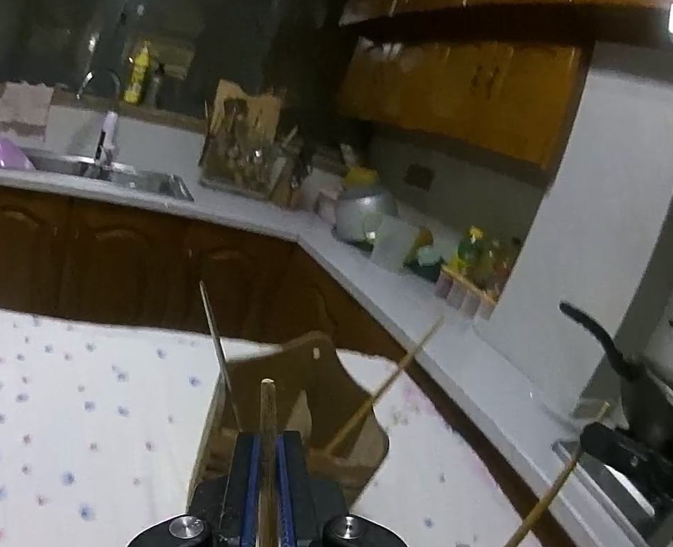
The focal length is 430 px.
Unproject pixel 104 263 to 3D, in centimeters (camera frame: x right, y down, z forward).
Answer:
(-68.0, -4.6, 116.2)

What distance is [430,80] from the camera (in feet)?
4.57

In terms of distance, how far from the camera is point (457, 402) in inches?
28.29

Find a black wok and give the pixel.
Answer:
(664, 407)

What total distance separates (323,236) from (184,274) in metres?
0.49

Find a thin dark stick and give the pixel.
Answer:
[217,340]

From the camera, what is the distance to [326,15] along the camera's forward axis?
1.84m

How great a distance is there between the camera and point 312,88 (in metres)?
1.94

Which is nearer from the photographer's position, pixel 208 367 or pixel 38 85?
pixel 208 367

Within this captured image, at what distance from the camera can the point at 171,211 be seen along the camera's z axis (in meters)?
1.20

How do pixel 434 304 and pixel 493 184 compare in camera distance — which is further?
pixel 493 184

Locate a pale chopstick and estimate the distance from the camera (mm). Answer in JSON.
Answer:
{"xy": [390, 380], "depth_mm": 388}

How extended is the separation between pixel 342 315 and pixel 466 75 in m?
0.86

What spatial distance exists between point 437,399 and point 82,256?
1035 millimetres

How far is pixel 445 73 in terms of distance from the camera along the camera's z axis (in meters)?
1.32

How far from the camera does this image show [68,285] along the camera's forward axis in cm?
113.3

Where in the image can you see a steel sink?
(115, 171)

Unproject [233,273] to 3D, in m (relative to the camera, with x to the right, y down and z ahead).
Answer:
(-0.327, -0.004, 1.364)

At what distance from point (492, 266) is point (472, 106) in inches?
19.67

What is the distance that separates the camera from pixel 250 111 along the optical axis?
1.54m

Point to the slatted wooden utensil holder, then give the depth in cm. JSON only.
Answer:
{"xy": [348, 421], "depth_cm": 38.1}

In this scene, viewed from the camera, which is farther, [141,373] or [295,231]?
[295,231]
